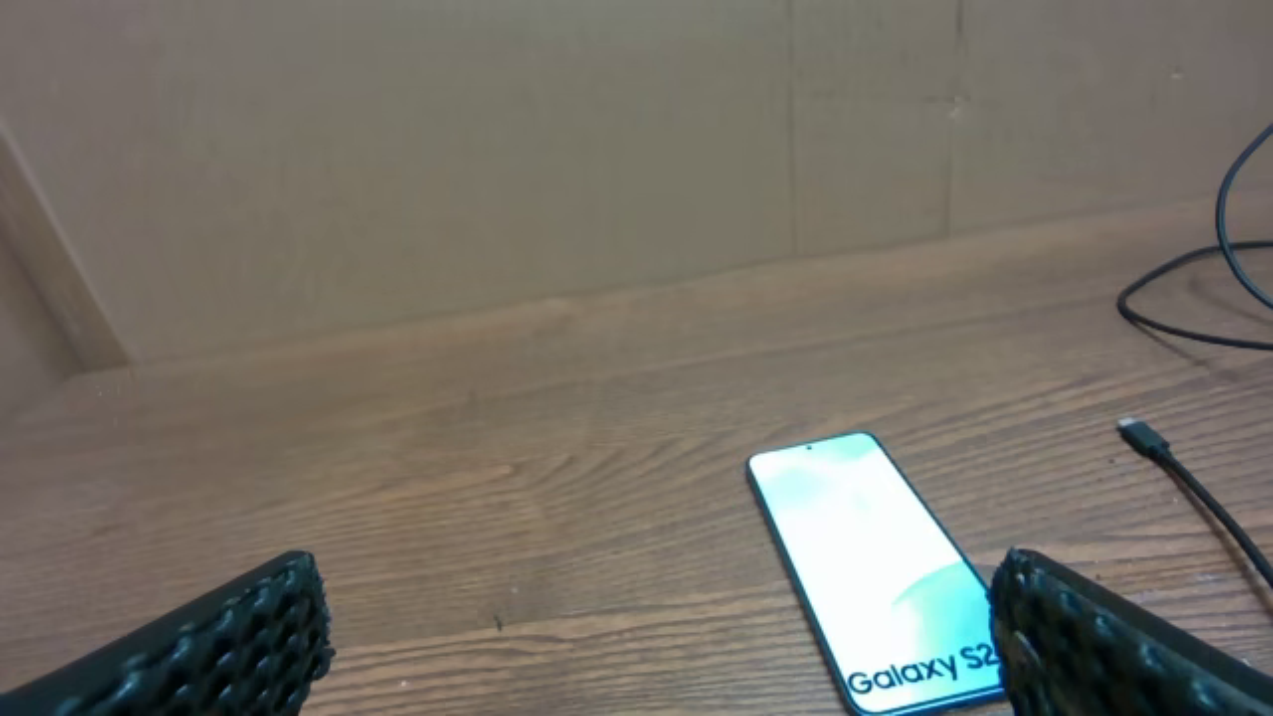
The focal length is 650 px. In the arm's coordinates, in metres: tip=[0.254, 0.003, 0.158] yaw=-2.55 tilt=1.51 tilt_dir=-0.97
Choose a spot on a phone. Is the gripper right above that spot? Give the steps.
Phone: pixel (890, 587)
Going straight down, the gripper lands: below the image
Gap right in the image ≈ 0.090 m
Gap up in the image ≈ 0.127 m
Image right, in the arm's axes = (cos(yaw), sin(yaw)) = (cos(-2.55), sin(-2.55)) = (-0.830, -0.558)
Image up, in the arm's axes = (-sin(yaw), cos(yaw)) = (0.558, -0.830)
Move = gap right · image right + gap up · image up = 0.090 · (-0.830, -0.558) + 0.127 · (0.558, -0.830) = (-0.004, -0.156) m
New position = tip + move = (0.254, 0.003) + (-0.004, -0.156) = (0.250, -0.153) m
Length of the move = √((-0.004)² + (-0.156)²) = 0.156 m
Lined up (within 0.02 m)? 0.156 ≥ 0.02, so no
